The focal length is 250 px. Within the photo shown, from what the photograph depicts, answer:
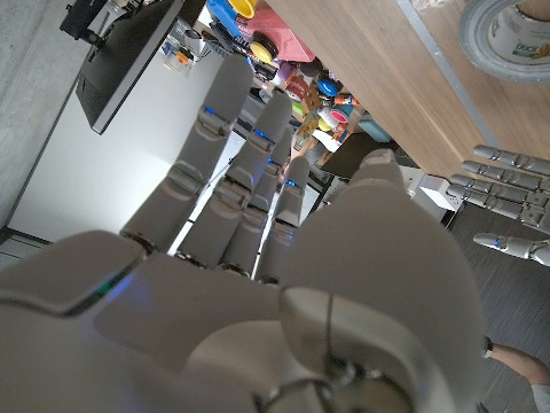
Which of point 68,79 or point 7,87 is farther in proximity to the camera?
point 68,79

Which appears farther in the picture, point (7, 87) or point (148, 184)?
point (148, 184)

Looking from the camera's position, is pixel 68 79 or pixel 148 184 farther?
pixel 148 184

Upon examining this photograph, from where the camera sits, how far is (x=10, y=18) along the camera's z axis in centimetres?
95.6

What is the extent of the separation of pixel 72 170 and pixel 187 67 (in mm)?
1107

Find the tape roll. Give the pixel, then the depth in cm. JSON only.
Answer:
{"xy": [540, 33], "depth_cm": 27.8}

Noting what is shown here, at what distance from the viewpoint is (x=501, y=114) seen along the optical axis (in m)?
0.432

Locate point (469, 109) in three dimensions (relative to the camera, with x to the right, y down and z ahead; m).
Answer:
(0.355, -0.163, 0.465)

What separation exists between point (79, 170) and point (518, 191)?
2401 millimetres

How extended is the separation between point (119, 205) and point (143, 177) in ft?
0.948

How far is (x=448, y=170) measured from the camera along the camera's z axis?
72.1 centimetres

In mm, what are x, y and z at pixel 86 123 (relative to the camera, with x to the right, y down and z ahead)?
(-1370, -556, 1872)

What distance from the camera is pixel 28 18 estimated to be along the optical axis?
104.4cm

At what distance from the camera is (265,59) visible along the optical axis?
74.1 cm

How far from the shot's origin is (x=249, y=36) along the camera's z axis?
775 millimetres

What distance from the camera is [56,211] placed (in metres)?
1.931

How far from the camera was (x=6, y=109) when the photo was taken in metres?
1.192

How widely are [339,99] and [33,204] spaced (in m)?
2.251
